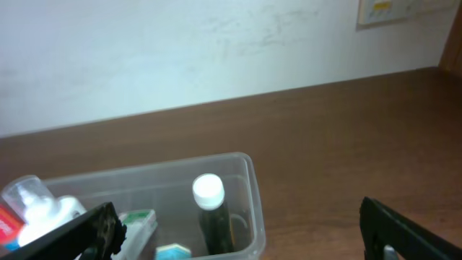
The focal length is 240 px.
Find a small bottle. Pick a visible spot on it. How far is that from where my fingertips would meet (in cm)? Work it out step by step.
Where the fingertips would meet: pixel (228, 215), depth ≈ 9.5 cm
Small bottle: pixel (207, 184), depth ≈ 23.1 cm
Forward = object depth - fingertip depth = 23.1 - 9.5 = 13.6 cm
Right of the fingertips ≈ -2.1 cm
Down from the fingertips ≈ 2.0 cm
Total distance = √(forward² + right² + down²) = √(13.6² + (-2.1)² + 2.0²) = 13.9 cm
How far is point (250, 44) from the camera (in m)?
0.584
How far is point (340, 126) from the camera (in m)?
0.466
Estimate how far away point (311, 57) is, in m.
0.600
